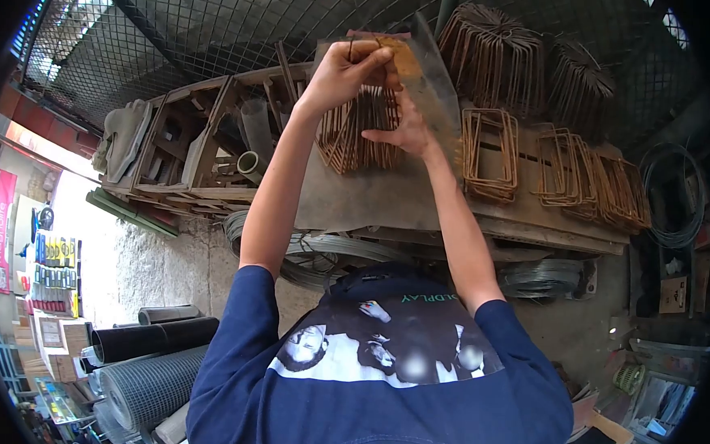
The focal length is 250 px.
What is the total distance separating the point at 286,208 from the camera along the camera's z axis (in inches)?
12.43

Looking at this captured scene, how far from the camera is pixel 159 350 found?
0.961m

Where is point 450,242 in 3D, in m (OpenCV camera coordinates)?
(0.157, 0.033, 0.387)

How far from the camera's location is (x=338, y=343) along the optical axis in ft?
0.819

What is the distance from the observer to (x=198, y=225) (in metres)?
1.715

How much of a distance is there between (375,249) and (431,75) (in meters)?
0.633

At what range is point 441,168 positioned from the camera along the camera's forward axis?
375 millimetres

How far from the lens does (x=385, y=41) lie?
605mm

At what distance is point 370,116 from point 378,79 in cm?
7.3

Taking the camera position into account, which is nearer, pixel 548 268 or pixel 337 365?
pixel 337 365

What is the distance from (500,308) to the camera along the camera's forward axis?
0.286 meters

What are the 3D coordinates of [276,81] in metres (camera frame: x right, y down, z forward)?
(-0.348, -0.629, 0.952)

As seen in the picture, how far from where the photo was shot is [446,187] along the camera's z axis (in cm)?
37.9

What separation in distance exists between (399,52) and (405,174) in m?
0.412

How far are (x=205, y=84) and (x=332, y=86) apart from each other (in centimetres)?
111.7

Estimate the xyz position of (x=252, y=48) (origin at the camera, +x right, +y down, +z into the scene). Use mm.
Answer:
(-480, -822, 893)

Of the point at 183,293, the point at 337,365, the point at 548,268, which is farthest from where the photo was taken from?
the point at 183,293

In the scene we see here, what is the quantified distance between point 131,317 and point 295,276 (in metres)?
2.300

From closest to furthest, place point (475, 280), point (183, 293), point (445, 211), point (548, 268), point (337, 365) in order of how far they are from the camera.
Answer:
point (337, 365)
point (475, 280)
point (445, 211)
point (548, 268)
point (183, 293)

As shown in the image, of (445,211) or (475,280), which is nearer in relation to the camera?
(475,280)

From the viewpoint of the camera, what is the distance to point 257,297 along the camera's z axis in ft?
0.886

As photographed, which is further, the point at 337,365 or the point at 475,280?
the point at 475,280

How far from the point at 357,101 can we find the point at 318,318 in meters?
0.303
